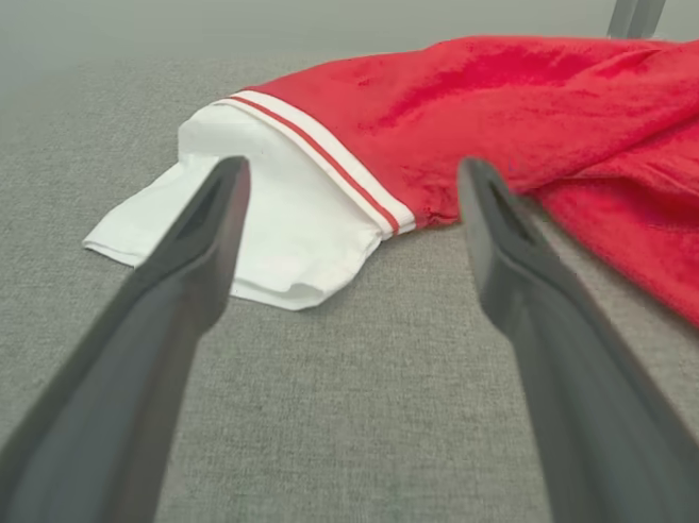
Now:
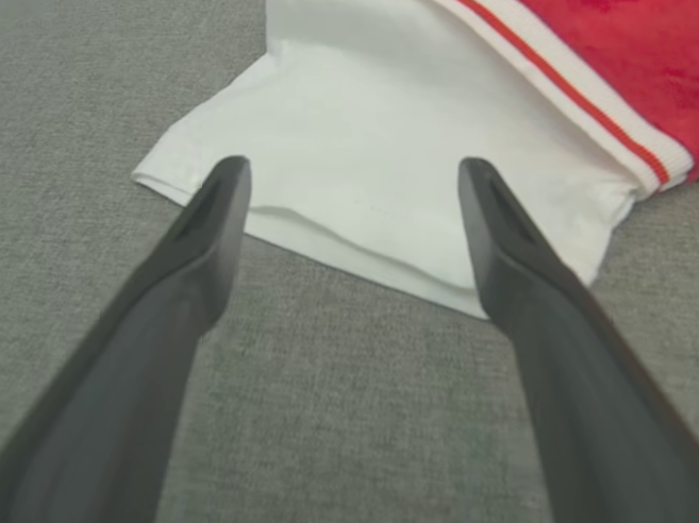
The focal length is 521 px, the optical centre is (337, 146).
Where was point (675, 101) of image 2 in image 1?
[406, 183]
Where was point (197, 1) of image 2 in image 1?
[131, 127]
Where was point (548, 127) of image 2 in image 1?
[339, 200]
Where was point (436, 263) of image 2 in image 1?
[274, 280]
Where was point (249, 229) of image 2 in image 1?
hidden
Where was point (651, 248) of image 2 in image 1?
[398, 268]
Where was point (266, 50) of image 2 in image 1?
[177, 160]
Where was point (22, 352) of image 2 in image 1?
[8, 353]
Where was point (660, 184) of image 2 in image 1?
[394, 229]
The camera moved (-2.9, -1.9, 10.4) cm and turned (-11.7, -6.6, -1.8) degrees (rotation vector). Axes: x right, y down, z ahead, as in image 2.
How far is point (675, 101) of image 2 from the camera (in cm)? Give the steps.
Match in image 1: (406, 183)
Lens distortion: small
Without the rotation = (406, 183) rotated by (11.7, 6.6, 1.8) degrees = (470, 79)
Disparity in x = 470 − 675 = -205 px
Pixels from centre = 470 − 337 = 133 px
Depth = (focal length × move right − pixels from centre × move ahead) ÷ disparity = (521 × (-2.9) − 133 × 10.4) ÷ (-205) = (-1510.9 − 1383.2) ÷ (-205) = -2894.1 ÷ (-205) = 14.1 cm
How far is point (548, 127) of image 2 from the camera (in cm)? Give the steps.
Match in image 1: (339, 200)
Lens distortion: small
Without the rotation = (339, 200) rotated by (11.7, 6.6, 1.8) degrees = (399, 94)
Disparity in x = 399 − 548 = -149 px
Pixels from centre = 399 − 337 = 62 px
Depth = (focal length × move right − pixels from centre × move ahead) ÷ disparity = (521 × (-2.9) − 62 × 10.4) ÷ (-149) = (-1510.9 − 644.8) ÷ (-149) = -2155.7 ÷ (-149) = 14.5 cm
